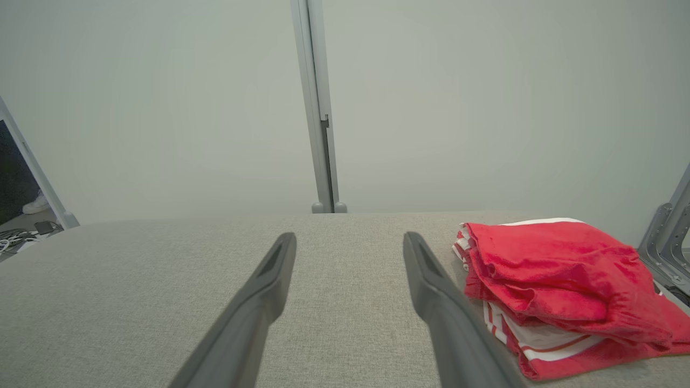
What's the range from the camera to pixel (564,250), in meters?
roughly 0.255 m
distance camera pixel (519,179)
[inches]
roughly 29.7 in
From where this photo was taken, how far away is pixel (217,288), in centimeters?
roughly 33.3 cm
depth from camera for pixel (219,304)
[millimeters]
roughly 308 mm
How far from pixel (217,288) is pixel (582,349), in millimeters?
roughly 383 mm
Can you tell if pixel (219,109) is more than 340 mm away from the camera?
yes
